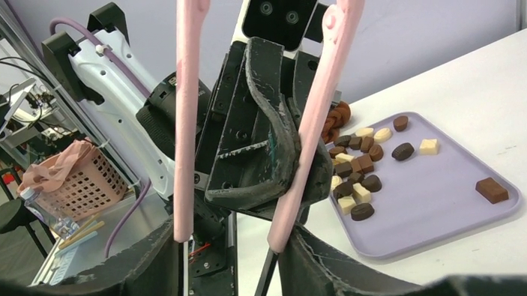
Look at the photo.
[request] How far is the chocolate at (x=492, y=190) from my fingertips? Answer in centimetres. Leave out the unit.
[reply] 44.6
